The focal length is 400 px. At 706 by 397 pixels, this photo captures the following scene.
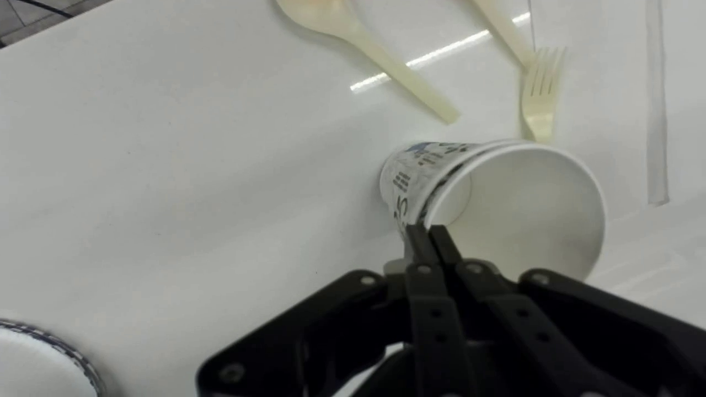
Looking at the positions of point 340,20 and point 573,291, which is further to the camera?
point 340,20

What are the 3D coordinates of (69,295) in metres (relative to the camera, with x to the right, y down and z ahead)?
(-0.211, 0.070, 0.300)

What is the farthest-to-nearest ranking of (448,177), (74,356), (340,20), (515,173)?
(74,356) → (340,20) → (515,173) → (448,177)

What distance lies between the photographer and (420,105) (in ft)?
0.926

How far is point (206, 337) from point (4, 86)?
0.218 metres

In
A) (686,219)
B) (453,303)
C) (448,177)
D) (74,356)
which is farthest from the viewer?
(686,219)

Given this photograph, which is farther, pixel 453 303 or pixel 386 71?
pixel 386 71

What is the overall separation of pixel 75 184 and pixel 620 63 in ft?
1.269

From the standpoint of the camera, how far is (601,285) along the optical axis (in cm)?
36.0

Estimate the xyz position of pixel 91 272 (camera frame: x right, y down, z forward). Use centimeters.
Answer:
(-19.3, 5.3, 29.6)

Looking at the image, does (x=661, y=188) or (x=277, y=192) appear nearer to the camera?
(x=277, y=192)

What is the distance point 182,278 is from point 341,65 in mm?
195

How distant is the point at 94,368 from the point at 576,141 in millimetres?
416

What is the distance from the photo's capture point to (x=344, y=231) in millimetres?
309

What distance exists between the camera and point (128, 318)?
0.313 metres

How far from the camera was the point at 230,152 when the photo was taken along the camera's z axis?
27.7cm

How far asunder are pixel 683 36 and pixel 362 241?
27.2 cm

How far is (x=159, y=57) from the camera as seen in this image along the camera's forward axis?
0.823 ft

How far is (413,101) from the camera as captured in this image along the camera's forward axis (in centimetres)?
28.1

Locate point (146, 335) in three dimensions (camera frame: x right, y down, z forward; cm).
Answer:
(-16.5, 10.7, 32.0)

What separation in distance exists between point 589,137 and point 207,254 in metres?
0.300

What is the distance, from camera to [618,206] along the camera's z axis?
33.2cm

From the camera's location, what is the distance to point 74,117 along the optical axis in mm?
257
